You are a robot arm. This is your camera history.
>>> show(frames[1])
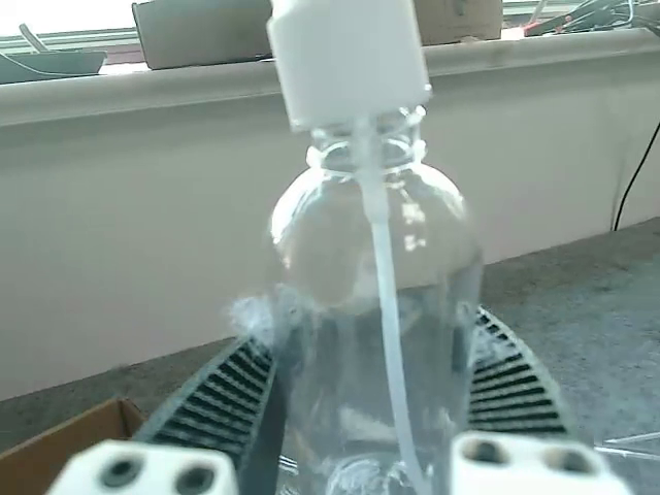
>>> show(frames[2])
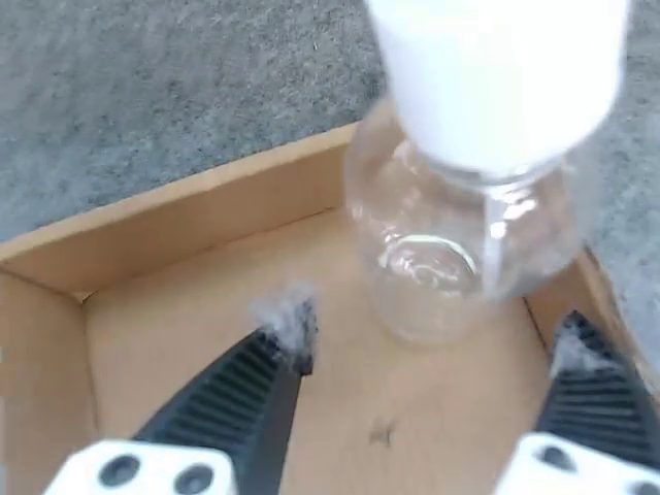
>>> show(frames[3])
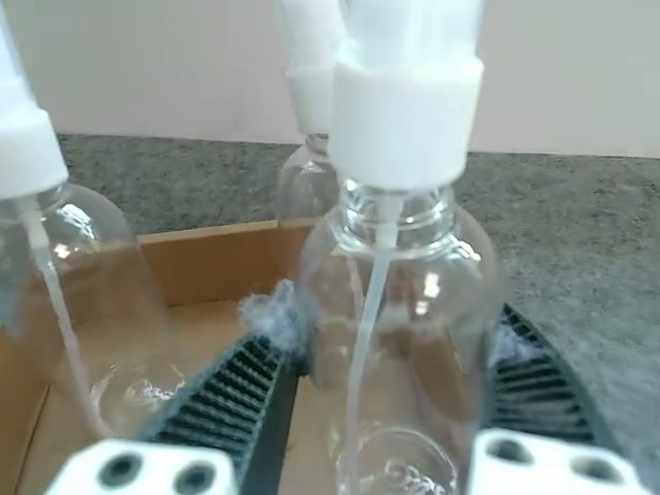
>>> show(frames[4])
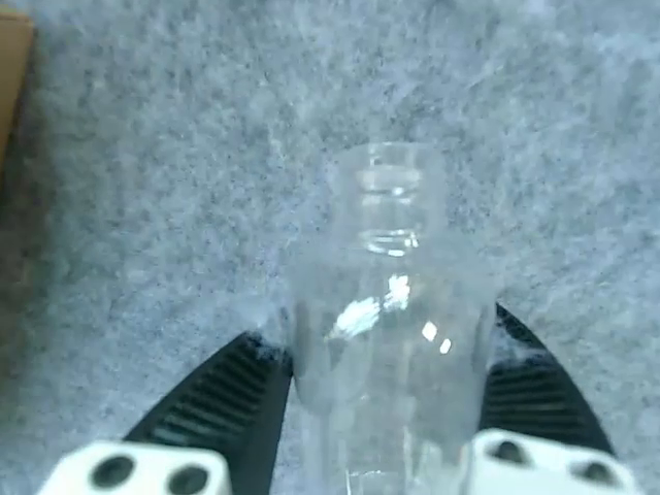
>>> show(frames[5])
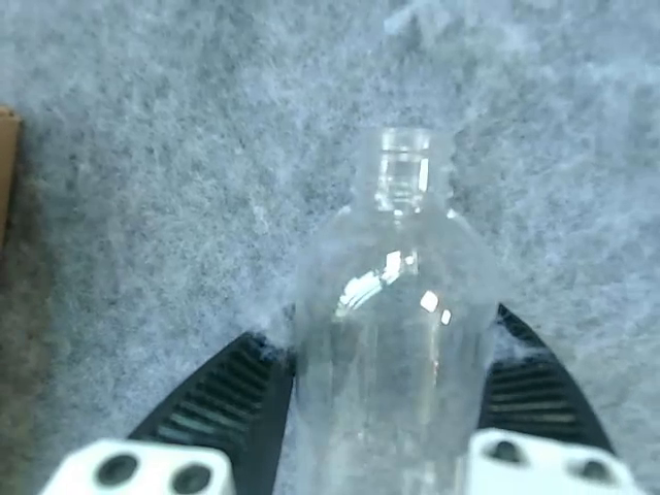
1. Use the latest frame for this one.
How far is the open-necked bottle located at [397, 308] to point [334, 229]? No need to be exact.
Going straight from the open-necked bottle located at [397, 308] to point [334, 229] covers 24 mm.
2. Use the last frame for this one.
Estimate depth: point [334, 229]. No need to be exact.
The z-distance from the camera to point [334, 229] is 112 mm.
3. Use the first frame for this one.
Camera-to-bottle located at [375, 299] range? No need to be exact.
Relative to the camera, the bottle located at [375, 299] sits at a depth of 86 mm.
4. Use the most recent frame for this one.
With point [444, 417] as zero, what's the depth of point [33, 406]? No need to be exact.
How much farther point [33, 406] is than point [444, 417] from the camera: 47 mm.
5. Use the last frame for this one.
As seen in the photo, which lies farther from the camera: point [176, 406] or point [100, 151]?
In terms of distance to the camera, between point [176, 406] and point [100, 151] the larger belongs to point [100, 151].
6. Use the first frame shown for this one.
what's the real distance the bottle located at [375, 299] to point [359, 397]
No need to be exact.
The estimated distance from point [359, 397] to the bottle located at [375, 299] is 22 mm.
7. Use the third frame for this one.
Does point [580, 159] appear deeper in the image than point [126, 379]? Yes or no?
yes
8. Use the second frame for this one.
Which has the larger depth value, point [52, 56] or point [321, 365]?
For point [52, 56] versus point [321, 365], the deeper object is point [52, 56].
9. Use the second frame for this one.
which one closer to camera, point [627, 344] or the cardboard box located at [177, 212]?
Of point [627, 344] and the cardboard box located at [177, 212], the one in front from the camera's view is point [627, 344].
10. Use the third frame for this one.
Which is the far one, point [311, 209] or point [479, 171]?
Of point [311, 209] and point [479, 171], the camera is farther from point [479, 171].
